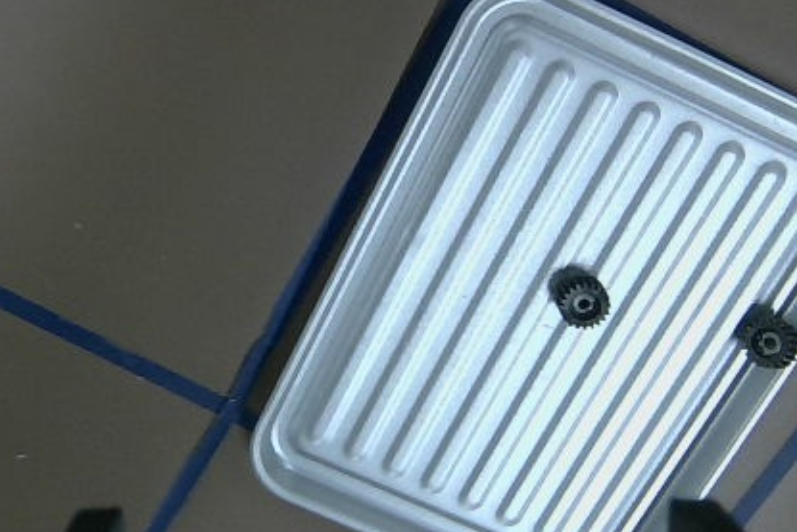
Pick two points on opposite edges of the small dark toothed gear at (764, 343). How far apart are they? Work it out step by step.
Actual size ~ 2.1 cm
Opposite edges: (753, 358), (784, 319)
Size in pixels = sqrt((784 - 753)**2 + (358 - 319)**2) = 50 px
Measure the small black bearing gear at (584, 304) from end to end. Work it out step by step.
Actual size ~ 2.7 cm
Opposite edges: (566, 269), (595, 326)
Size in pixels = sqrt((595 - 566)**2 + (326 - 269)**2) = 64 px
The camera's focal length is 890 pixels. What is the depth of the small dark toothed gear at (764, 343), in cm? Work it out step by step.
Depth = focal length * actual size / size in pixels = 890 * 2.1 / 50 = 37.4 cm
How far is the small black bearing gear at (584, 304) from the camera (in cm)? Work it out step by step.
Depth = focal length * actual size / size in pixels = 890 * 2.7 / 64 = 37.5 cm
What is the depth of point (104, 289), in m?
0.41
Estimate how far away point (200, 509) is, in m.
0.44
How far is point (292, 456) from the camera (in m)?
0.42
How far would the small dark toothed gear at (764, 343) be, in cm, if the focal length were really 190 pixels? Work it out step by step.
Depth = focal length * actual size / size in pixels = 190 * 2.1 / 50 = 8.0 cm
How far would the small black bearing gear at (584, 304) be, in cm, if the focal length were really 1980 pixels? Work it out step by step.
Depth = focal length * actual size / size in pixels = 1980 * 2.7 / 64 = 83.5 cm
